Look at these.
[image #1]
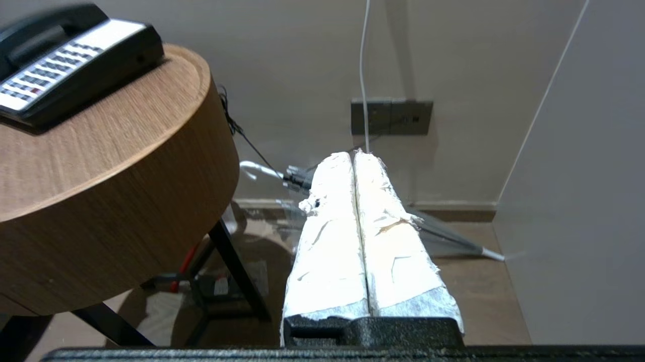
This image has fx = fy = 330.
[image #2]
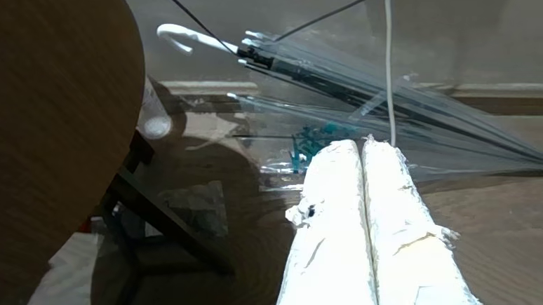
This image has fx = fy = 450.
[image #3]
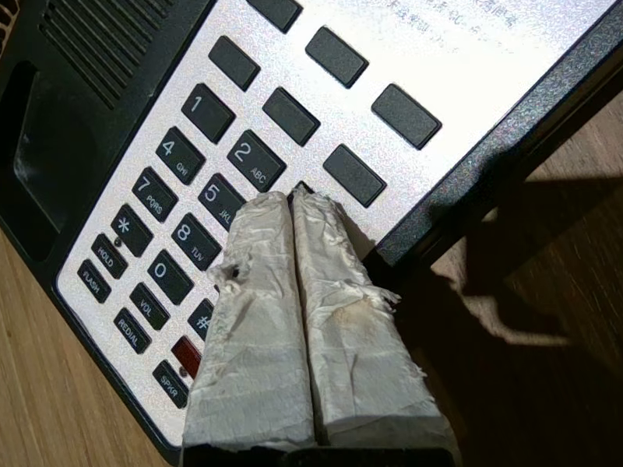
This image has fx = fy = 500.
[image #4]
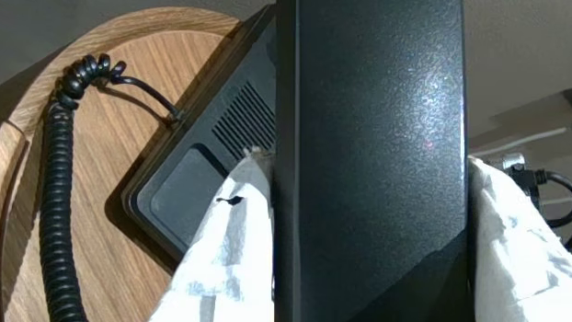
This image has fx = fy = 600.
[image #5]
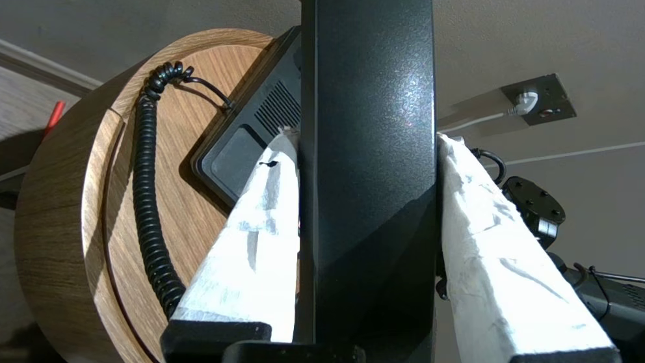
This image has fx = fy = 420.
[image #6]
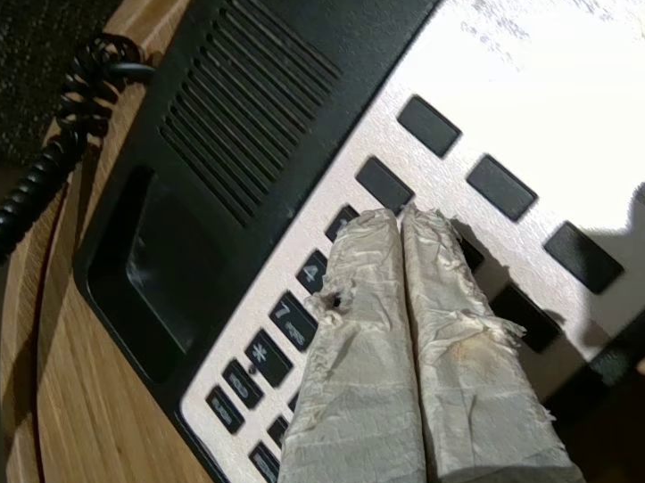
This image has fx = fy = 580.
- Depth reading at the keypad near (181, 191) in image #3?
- 141 mm
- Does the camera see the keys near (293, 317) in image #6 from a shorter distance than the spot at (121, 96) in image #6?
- yes
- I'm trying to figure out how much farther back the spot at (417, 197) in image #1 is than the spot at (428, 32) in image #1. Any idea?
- 322 mm
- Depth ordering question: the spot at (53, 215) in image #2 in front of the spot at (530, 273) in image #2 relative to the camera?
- yes
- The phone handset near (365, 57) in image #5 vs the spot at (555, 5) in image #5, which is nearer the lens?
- the phone handset near (365, 57) in image #5
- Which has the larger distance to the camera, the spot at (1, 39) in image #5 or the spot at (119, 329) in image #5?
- the spot at (1, 39) in image #5
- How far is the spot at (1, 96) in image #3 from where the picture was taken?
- 172 mm
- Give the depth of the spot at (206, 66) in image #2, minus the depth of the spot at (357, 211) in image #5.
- 699 mm
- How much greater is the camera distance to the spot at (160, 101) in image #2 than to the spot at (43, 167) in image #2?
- 596 mm
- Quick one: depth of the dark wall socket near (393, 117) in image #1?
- 708 mm
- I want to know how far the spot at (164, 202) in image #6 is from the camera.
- 192 mm
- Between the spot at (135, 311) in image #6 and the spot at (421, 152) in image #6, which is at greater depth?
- the spot at (135, 311) in image #6
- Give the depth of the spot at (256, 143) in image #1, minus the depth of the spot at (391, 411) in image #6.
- 726 mm
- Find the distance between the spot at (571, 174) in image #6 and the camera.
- 112 mm
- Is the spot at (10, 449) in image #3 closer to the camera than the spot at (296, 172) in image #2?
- yes
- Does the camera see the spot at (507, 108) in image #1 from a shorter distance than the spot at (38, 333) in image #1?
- yes
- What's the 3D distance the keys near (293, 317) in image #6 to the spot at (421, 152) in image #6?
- 56 mm
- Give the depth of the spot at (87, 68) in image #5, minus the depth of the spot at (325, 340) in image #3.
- 633 mm
